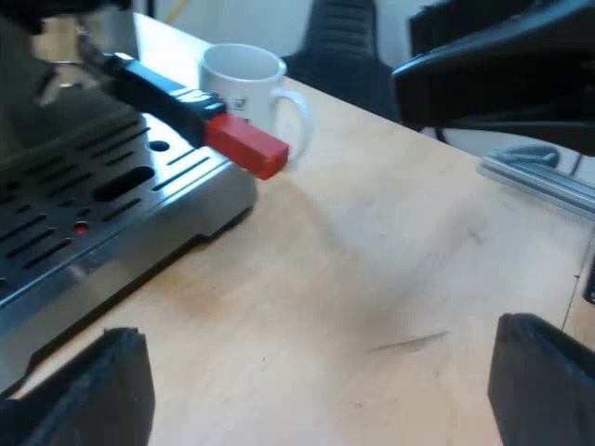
**Depth estimate for the spot at pixel [91, 132], please.**
46.9 cm

**Estimate depth: the bare desk at [390, 251].**
50.6 cm

**which is nearer, the espresso machine at [93, 204] or the spot at pixel [399, 32]**
the espresso machine at [93, 204]

**How much distance separates the camera from the white mug at [244, 82]?**
50.6 cm

**Is the spot at pixel [88, 128] more distant from the camera than 25 cm? Yes or no?**
yes

